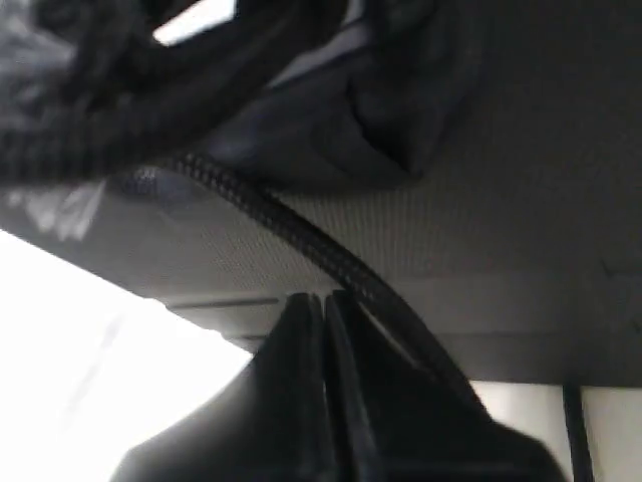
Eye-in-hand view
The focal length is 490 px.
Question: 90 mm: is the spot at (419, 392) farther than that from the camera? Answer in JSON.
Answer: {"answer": false}

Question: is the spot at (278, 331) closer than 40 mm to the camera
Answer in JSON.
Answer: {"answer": false}

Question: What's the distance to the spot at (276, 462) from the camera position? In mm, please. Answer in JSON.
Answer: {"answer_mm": 52}

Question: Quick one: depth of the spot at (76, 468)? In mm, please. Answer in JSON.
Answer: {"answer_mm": 375}

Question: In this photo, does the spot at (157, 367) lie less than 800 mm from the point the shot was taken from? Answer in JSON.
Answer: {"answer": true}

